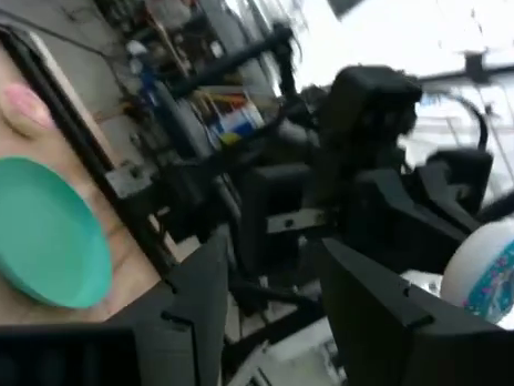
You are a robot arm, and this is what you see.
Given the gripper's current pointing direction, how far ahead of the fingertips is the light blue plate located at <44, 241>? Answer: 27.3 cm
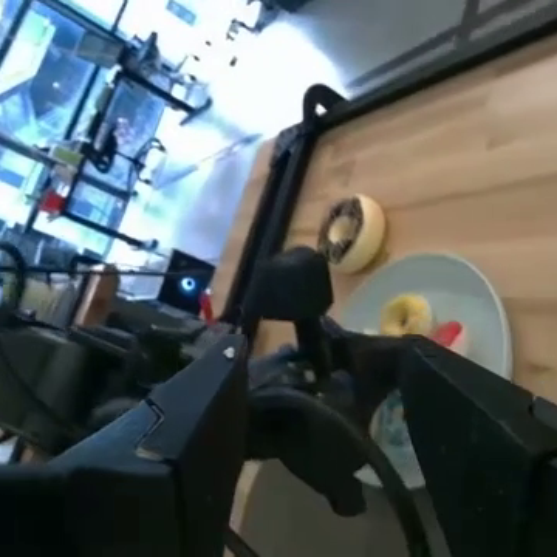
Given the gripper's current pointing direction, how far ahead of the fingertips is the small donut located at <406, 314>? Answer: 27.4 cm
